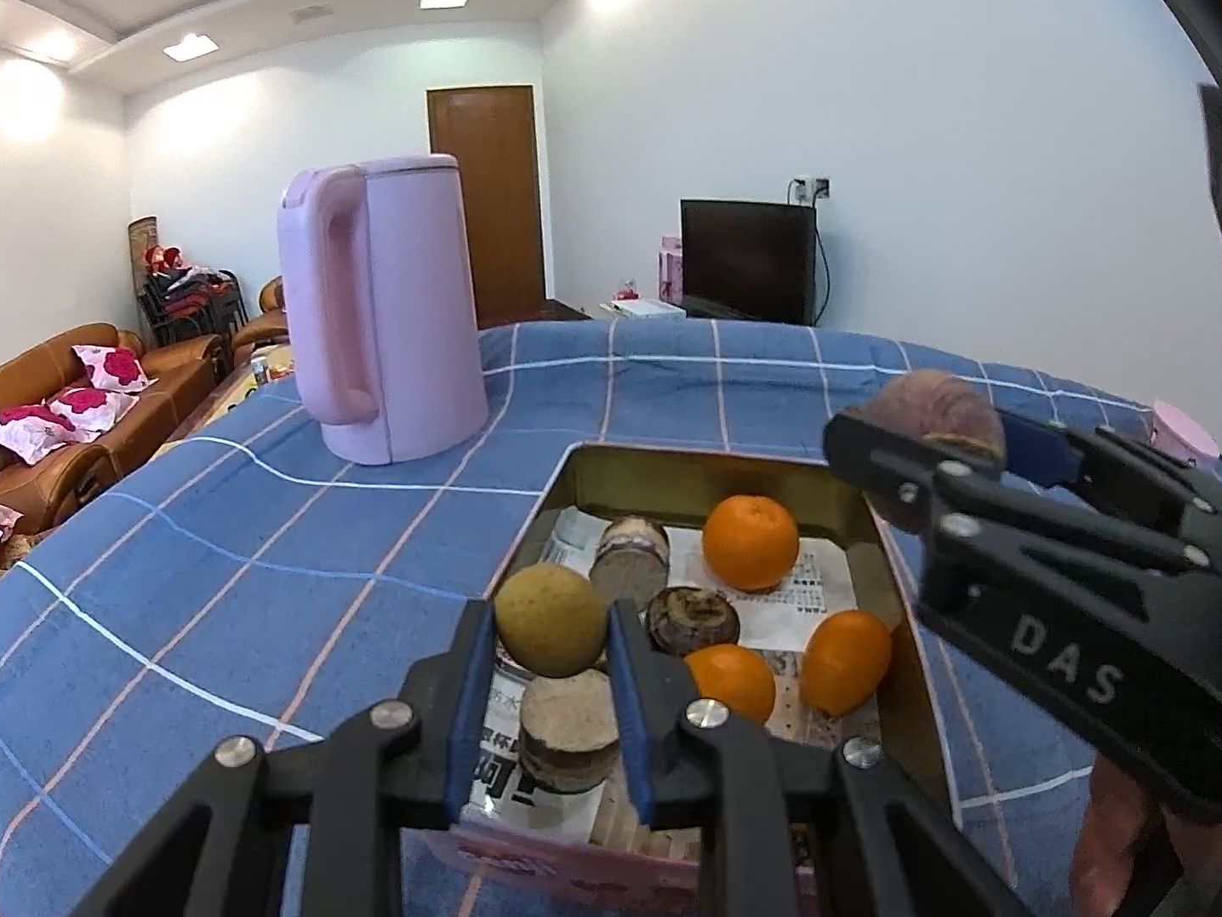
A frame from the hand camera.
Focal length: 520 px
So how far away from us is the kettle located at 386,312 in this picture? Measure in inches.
12.3 in or so.
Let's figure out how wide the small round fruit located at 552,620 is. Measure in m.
0.024 m
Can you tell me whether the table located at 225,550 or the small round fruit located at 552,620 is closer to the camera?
The small round fruit, it seems.
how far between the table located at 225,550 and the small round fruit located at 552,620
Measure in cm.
Somewhere around 24.9 cm.
